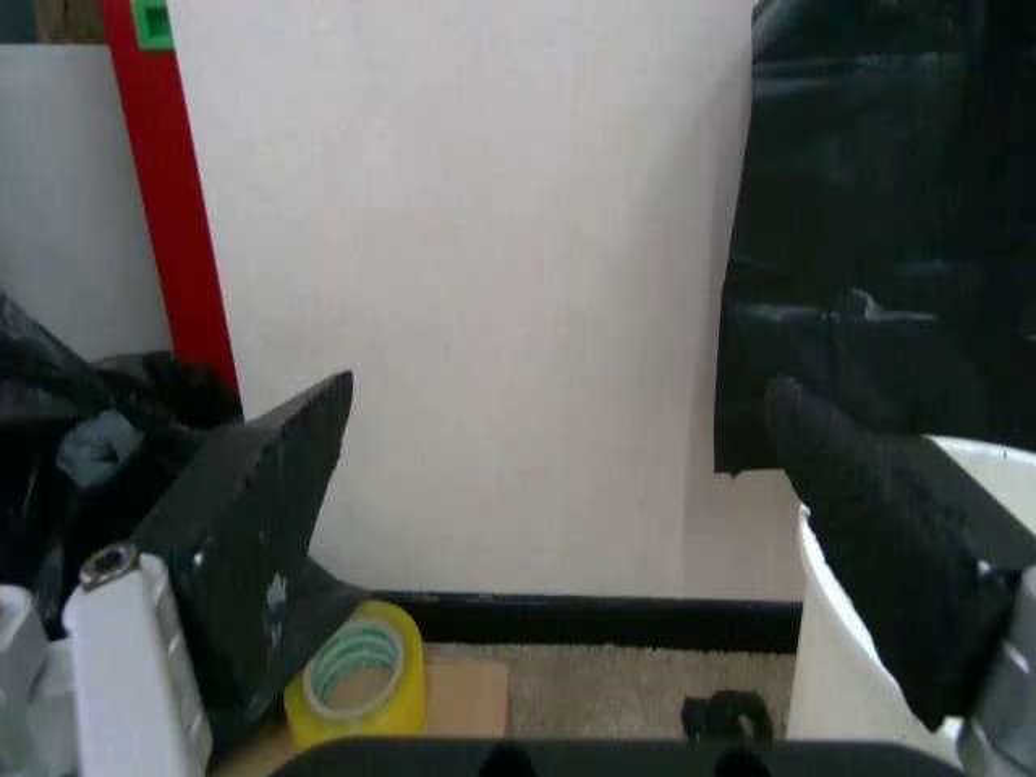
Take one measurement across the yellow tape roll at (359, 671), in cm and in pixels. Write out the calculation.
True span ~ 11.5 cm
Endpoints: (290, 682), (423, 662)
Span in the image = sqrt((423 - 290)**2 + (682 - 662)**2) = 134 px
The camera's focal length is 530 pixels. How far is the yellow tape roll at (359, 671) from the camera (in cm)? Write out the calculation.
Depth = focal length * true span / span in the image = 530 * 11.5 / 134 = 45.5 cm
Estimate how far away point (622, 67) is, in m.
0.421
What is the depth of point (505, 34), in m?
0.419
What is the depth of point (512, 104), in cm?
43.5
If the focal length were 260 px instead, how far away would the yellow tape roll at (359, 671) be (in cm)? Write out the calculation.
Depth = focal length * true span / span in the image = 260 * 11.5 / 134 = 22.3 cm
